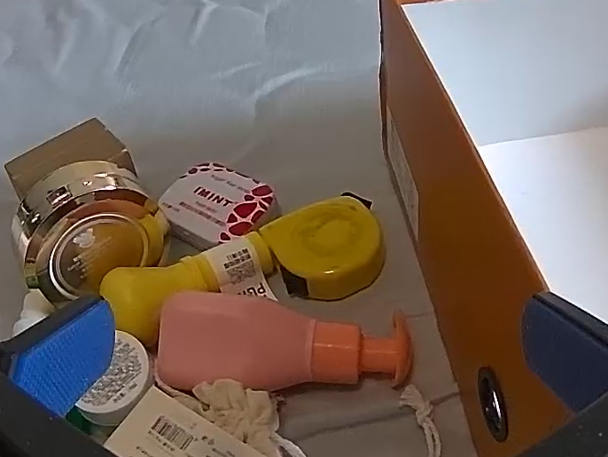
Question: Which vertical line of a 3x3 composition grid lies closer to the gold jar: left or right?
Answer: Left.

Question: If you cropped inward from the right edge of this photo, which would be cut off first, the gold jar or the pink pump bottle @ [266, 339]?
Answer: The pink pump bottle.

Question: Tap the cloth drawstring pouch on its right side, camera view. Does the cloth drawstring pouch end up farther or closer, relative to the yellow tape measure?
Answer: Farther.

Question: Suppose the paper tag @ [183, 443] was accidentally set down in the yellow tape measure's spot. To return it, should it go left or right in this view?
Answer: Left.

